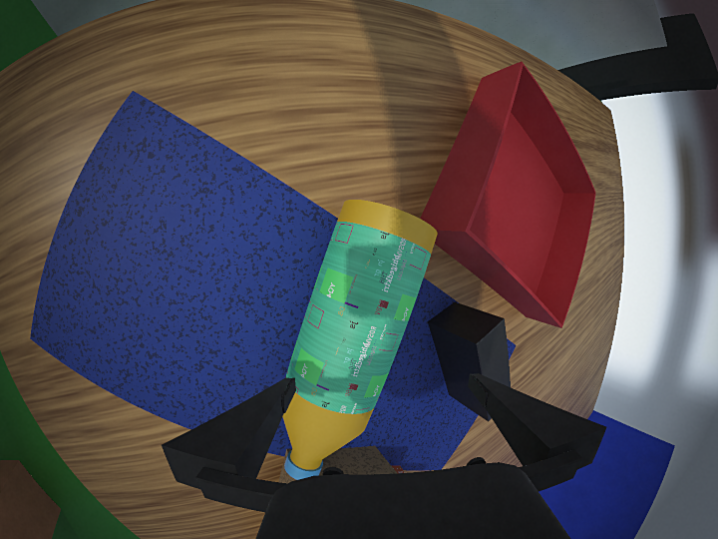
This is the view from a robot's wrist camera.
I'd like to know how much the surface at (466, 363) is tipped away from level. 90 deg
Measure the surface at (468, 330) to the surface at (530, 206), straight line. 21.0 cm
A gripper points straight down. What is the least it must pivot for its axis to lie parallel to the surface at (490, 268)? 0 deg
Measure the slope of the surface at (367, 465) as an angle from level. 90 deg
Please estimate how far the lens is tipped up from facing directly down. 26 deg
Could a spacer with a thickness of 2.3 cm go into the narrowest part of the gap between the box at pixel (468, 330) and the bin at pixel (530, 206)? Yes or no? Yes
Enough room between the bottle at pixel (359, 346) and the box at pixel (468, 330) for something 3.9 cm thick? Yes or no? Yes
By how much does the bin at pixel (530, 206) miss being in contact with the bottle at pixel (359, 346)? 1.6 cm
